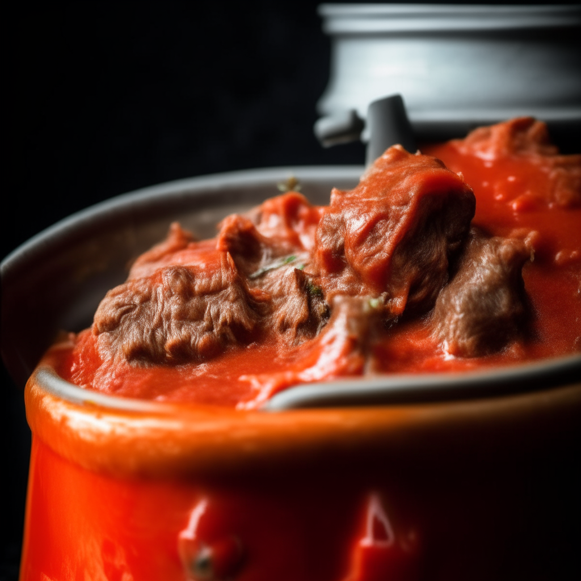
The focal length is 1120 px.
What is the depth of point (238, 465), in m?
0.260
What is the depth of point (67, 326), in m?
0.381
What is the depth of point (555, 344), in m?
0.293
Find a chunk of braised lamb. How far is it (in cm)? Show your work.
Position in the image: (177, 314)
Edge pixels: (94, 331), (263, 296)
Span in the image = √((263 − 94)² + (331 − 296)²) = 173 px
Actual span ≈ 4.7 cm
Distance = focal length × actual span / span in the image = 1120 × 4.7 / 173 = 30.4 cm
